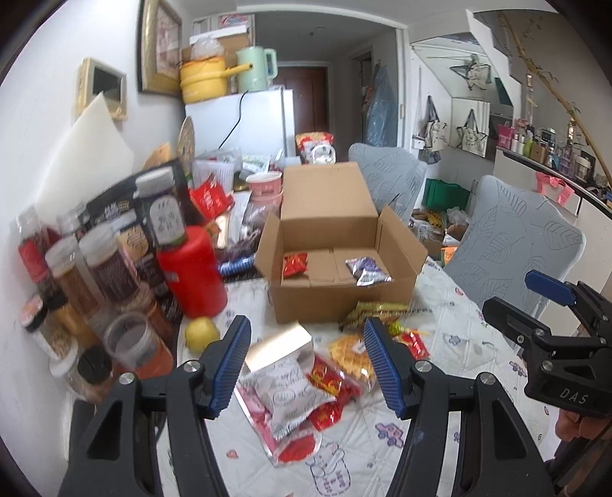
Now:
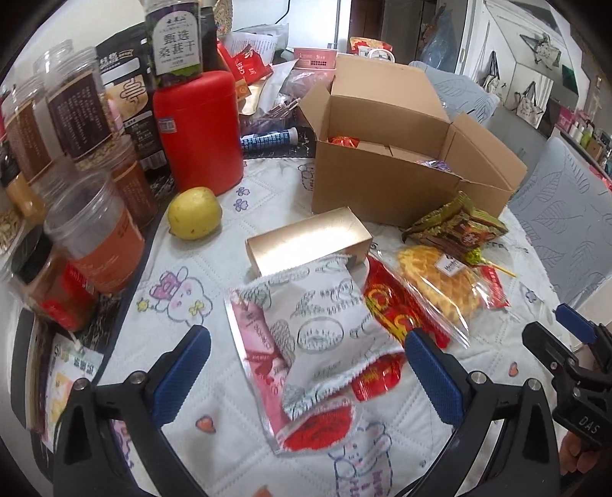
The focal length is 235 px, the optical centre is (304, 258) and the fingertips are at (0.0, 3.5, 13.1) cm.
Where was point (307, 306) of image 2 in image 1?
[275, 384]
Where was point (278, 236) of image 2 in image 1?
[256, 348]
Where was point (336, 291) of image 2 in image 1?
[289, 375]
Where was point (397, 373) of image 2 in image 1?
[339, 413]
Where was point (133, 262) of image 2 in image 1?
[168, 369]
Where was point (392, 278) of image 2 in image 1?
[324, 361]
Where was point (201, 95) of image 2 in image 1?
[191, 256]
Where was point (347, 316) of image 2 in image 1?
[296, 386]
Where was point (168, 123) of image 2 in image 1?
[172, 276]
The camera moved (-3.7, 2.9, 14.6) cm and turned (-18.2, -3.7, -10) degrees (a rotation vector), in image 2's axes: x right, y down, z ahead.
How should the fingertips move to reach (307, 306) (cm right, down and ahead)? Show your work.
In image 1: (275, 384)
Lens distortion: too large to triangulate
Depth by eye ≈ 13.8 cm
Right of the camera = (x − centre x) × depth ÷ focal length = (307 − 304) × 13.8 ÷ 235 = 0.2 cm
Down from the camera = (y − centre y) × depth ÷ focal length = (306 − 258) × 13.8 ÷ 235 = 2.8 cm
From the fingertips = (right, down, depth) − fingertips = (0.2, 2.8, 13.8) − (0.0, 3.5, 13.1) = (0.2, -0.7, 0.7) cm
Would the fingertips close on that exact spot? maybe
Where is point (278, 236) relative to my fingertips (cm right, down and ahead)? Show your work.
In image 1: (256, 348)
Lens distortion: too large to triangulate
Depth by eye ≈ 19.2 cm
Right of the camera = (x − centre x) × depth ÷ focal length = (278 − 304) × 19.2 ÷ 235 = -2.1 cm
Down from the camera = (y − centre y) × depth ÷ focal length = (236 − 258) × 19.2 ÷ 235 = -1.8 cm
From the fingertips = (right, down, depth) − fingertips = (-2.1, -1.8, 19.2) − (0.0, 3.5, 13.1) = (-2.1, -5.3, 6.1) cm
Would the fingertips close on that exact spot? no
